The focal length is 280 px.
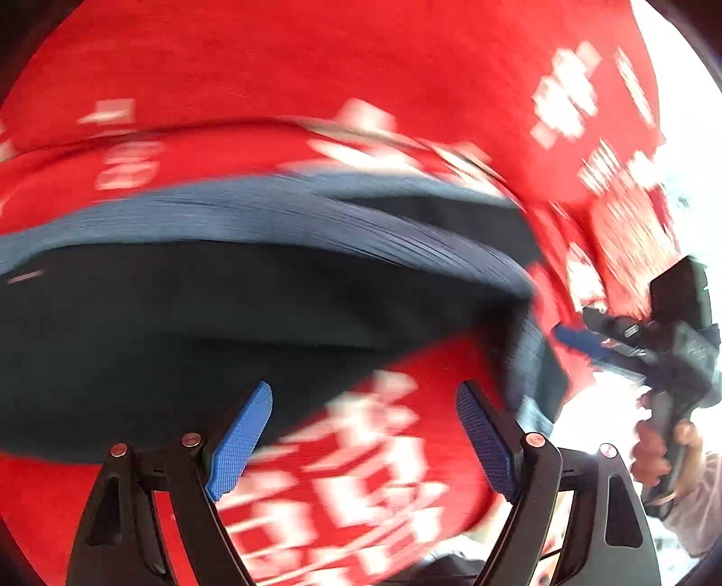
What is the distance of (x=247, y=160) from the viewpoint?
0.189 metres

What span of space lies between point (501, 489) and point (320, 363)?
12.8 cm

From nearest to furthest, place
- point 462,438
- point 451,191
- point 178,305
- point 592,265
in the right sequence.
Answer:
point 178,305
point 462,438
point 451,191
point 592,265

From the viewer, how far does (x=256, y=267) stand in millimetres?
166

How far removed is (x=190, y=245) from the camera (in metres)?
0.150

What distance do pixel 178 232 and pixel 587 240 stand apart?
2.759ft

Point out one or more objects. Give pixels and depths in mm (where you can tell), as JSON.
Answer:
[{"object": "red blanket", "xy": [316, 68], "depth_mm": 158}, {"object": "grey waistband", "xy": [271, 212]}]

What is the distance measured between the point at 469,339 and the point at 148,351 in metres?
0.238

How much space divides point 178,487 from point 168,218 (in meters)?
0.160

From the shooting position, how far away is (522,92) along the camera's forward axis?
205 mm

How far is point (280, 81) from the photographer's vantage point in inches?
6.33

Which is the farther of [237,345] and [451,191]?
[451,191]

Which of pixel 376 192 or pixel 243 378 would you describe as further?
pixel 376 192

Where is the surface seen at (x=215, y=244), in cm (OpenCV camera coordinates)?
(-9.3, -3.9, 15.8)

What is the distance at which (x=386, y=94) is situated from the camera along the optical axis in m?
0.203

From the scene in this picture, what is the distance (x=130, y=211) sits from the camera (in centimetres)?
13.1

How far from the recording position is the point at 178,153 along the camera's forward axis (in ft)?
0.535

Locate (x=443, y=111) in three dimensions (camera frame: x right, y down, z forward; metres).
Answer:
(0.087, -0.206, 0.235)
